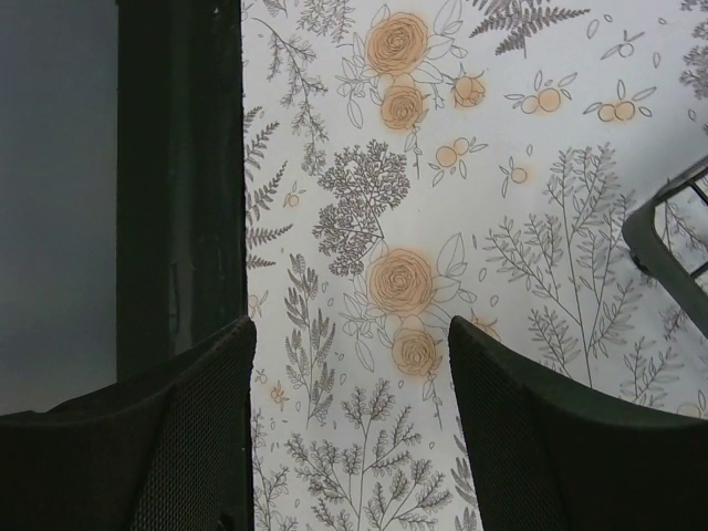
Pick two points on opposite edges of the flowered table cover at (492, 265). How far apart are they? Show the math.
Physical size ≈ 22.7 cm
Opposite edges: (248, 265), (634, 265)
Size in the image = 634 − 248 = 386 px
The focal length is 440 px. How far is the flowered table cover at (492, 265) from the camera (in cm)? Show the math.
Distance = focal length × physical size / size in the image = 440 × 22.7 / 386 = 25.9 cm
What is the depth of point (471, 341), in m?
0.12
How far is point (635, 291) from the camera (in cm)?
21.2
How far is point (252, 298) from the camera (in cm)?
29.6
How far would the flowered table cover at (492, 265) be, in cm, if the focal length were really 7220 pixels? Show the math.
Distance = focal length × physical size / size in the image = 7220 × 22.7 / 386 = 424.6 cm
